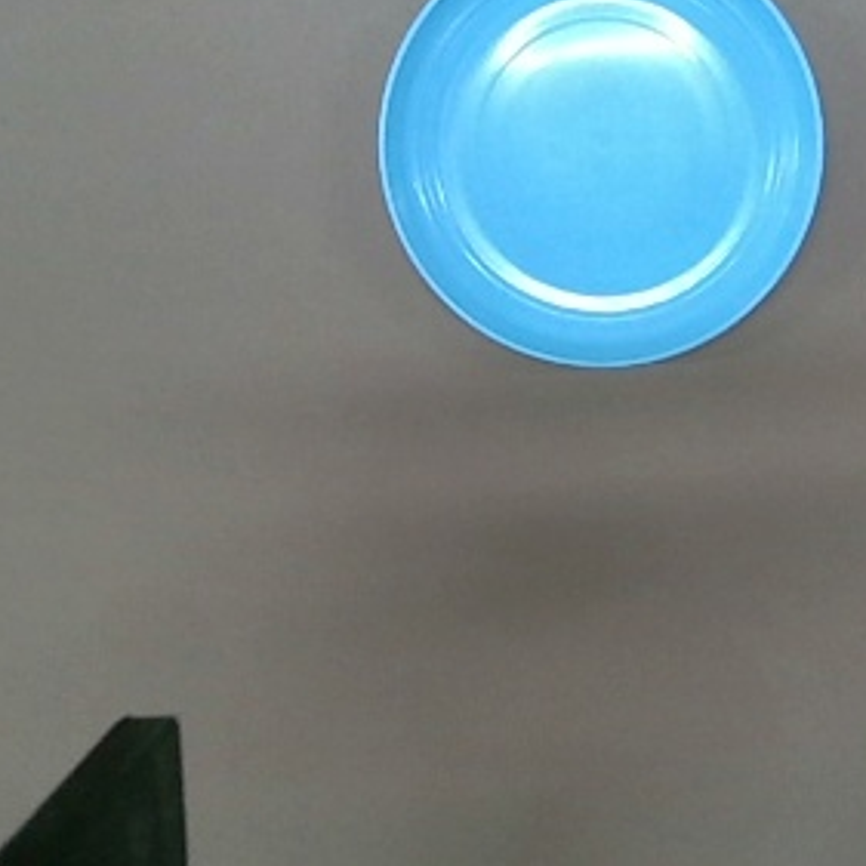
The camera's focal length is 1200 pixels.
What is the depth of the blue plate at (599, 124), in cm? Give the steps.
Actual size ≈ 19.6 cm
Opposite edges: (380, 144), (821, 144)
Size in pixels = 821 - 380 = 441 px
Distance from the camera = focal length × actual size / size in pixels = 1200 × 19.6 / 441 = 53.3 cm
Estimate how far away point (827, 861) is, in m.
0.608
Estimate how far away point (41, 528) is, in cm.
58.5
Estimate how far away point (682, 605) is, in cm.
58.8
